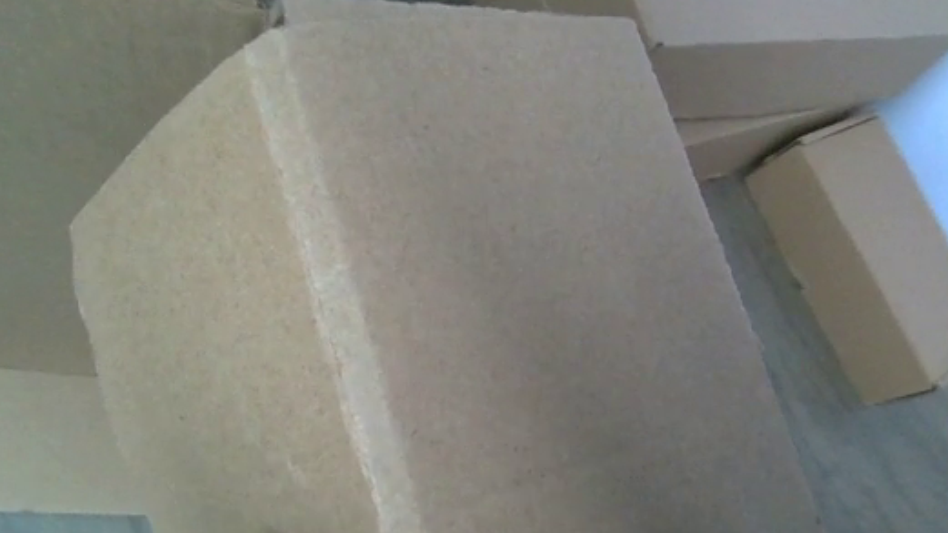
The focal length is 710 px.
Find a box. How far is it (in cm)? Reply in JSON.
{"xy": [899, 310], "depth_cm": 44.8}
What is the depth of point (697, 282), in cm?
11.0
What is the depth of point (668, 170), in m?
0.113
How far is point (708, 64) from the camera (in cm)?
35.1
